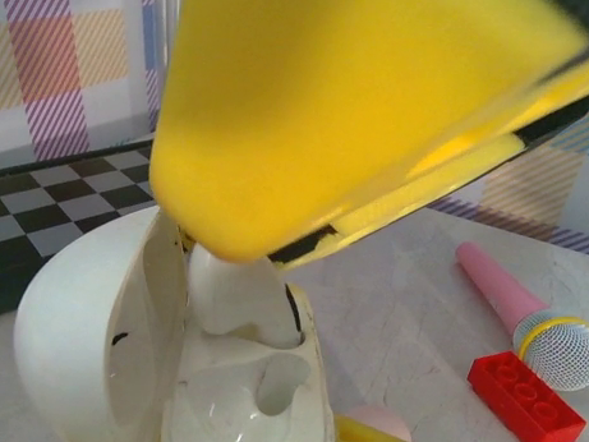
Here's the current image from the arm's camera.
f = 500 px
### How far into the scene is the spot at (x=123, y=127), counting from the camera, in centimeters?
Its depth is about 72.5 centimeters.

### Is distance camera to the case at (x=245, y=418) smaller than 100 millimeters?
yep

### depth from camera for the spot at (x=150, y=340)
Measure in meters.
Close to 0.063 meters.

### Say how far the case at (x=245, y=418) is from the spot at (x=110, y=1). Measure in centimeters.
Best guess: 70.2 centimeters.

